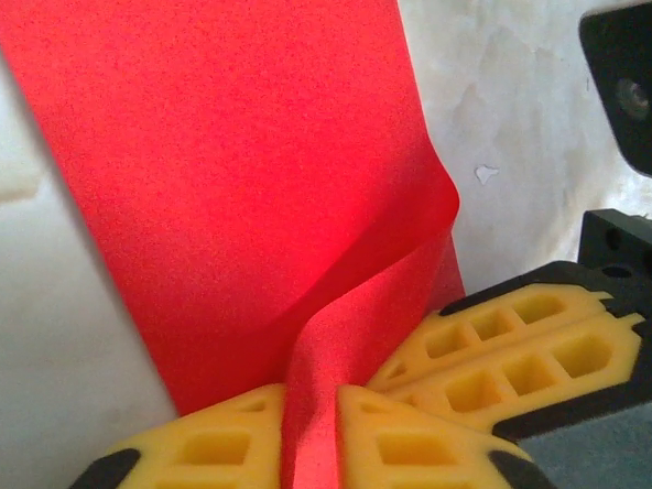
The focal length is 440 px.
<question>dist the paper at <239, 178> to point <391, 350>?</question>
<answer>approx. 63 millimeters</answer>
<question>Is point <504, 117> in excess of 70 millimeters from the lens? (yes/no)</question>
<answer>yes</answer>
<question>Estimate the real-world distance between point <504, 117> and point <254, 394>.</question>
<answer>approx. 137 millimeters</answer>
